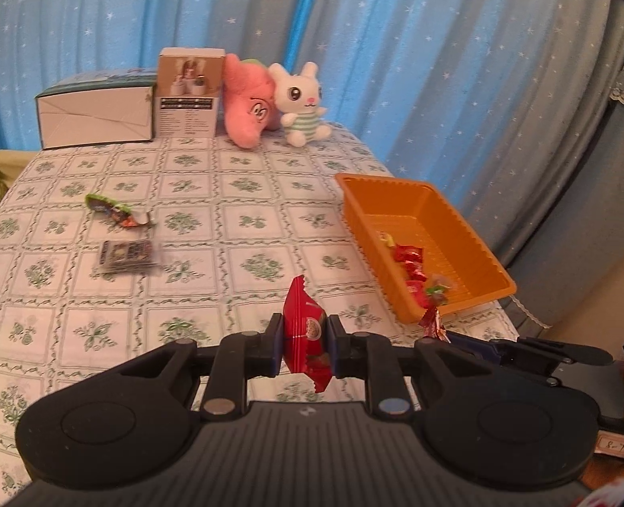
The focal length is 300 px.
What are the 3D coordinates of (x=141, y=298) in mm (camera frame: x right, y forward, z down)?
(-188, 290, 50)

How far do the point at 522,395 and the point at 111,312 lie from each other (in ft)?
1.122

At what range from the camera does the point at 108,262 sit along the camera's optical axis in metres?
0.285

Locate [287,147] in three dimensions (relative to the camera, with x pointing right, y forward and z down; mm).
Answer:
(-54, 623, -232)

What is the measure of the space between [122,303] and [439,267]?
45.7 cm

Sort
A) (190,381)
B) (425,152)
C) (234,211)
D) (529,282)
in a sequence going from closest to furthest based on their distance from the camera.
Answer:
(190,381) → (234,211) → (425,152) → (529,282)

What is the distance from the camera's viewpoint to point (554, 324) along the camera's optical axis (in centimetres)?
101.7

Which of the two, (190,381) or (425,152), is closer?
(190,381)

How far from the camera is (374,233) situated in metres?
0.370

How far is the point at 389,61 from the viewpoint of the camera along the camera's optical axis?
2.426ft

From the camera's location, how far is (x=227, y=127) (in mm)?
561

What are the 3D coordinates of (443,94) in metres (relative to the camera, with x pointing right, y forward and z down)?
(0.414, 0.780, -0.496)

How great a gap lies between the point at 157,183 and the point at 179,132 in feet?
0.613

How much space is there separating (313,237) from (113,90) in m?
0.471

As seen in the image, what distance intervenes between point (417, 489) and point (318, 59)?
0.855m

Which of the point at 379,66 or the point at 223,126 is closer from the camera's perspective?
the point at 223,126

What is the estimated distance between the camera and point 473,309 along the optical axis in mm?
407

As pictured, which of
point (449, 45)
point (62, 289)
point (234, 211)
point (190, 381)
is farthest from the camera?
point (449, 45)

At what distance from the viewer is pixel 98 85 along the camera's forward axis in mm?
401

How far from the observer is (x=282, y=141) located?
25.17 inches

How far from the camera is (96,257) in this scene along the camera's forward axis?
0.304 m

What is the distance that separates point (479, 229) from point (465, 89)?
2.032 ft

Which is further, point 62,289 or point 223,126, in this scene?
point 223,126
